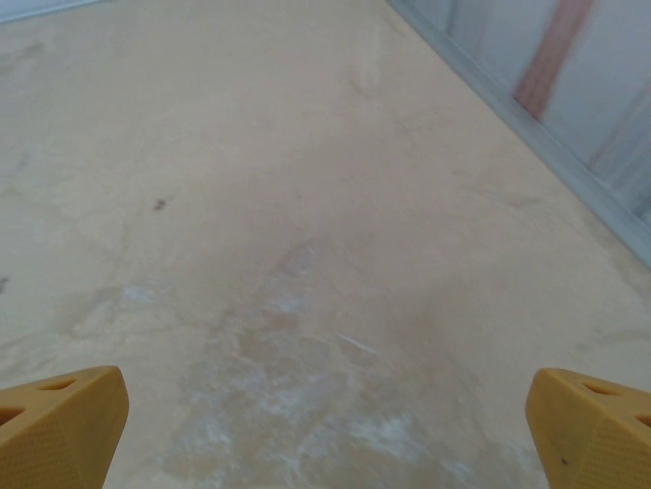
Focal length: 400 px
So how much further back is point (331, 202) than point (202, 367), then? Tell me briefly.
I'd say 47 millimetres.
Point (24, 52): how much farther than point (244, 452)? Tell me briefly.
153 millimetres.
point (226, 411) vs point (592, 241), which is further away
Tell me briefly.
Point (592, 241), it's more distant.
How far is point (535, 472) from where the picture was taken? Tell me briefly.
Maybe 154 millimetres.
